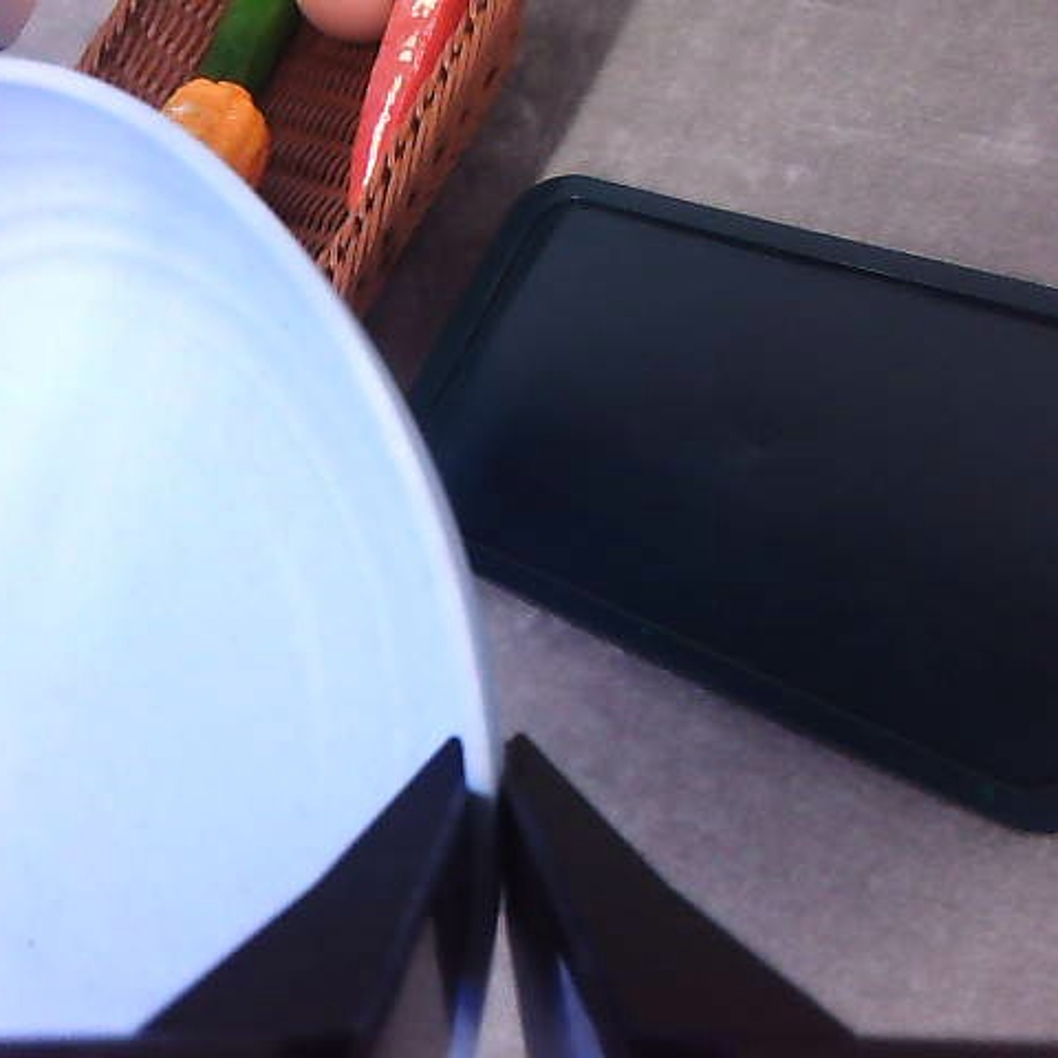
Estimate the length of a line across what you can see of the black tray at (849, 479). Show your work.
True span ≈ 16.6 cm
Edges: (751, 703), (861, 246)
Span in pixels = √((861 − 751)² + (703 − 246)²) = 470 px
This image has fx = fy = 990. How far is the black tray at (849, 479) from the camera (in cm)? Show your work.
Distance = focal length × true span ÷ span in pixels = 990 × 16.6 ÷ 470 = 35.0 cm
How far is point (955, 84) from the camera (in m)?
0.364
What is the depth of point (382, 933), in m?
0.077
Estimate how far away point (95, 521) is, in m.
0.179
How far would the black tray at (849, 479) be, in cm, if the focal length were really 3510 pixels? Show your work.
Distance = focal length × true span ÷ span in pixels = 3510 × 16.6 ÷ 470 = 124.0 cm
